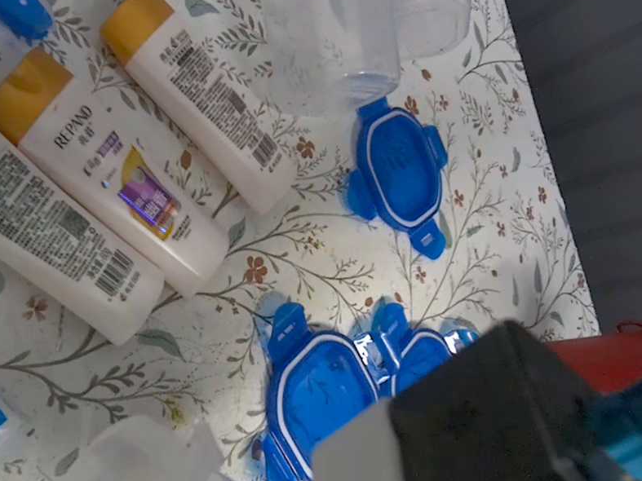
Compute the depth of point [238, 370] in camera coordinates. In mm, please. 285 mm.
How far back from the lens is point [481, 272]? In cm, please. 47.4 cm.
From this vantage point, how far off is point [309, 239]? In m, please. 0.345 m.
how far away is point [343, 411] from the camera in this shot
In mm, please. 328 mm.
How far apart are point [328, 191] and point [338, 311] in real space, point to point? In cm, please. 7.3 cm.
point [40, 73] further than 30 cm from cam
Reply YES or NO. NO.
